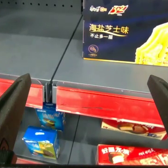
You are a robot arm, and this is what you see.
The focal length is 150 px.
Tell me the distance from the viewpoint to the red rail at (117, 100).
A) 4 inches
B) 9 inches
B)
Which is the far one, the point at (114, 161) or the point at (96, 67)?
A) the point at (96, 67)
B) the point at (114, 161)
B)
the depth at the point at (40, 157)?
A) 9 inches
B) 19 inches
B)
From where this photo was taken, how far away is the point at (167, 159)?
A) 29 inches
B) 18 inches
B)
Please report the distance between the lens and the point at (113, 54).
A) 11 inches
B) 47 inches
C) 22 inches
A)
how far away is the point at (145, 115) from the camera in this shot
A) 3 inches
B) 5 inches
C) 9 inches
C)
